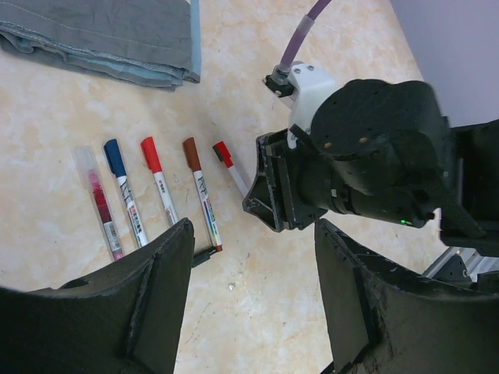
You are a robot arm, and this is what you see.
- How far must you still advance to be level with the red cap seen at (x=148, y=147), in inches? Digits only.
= 6.8
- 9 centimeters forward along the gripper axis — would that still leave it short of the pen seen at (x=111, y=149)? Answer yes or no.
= yes
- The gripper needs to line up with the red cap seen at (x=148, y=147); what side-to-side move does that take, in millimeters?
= left by 121
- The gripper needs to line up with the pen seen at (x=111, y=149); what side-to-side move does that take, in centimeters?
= left by 15.3
